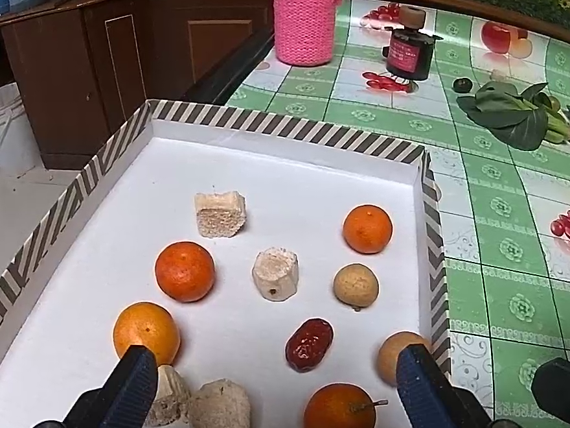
1. From what you can see on screen, is the small orange located at 185,272 up or down from the red date?
Up
2. With fingers that open to 6cm, is the small orange located at 185,272 narrow enough for the gripper to close around it? Answer yes or no.
Yes
3. Centring the small orange located at 185,272 horizontally in the frame: does it need to travel right or left?
Right
4. In comparison with the red date, is the small orange located at 185,272 positioned left or right in the photo?
Left
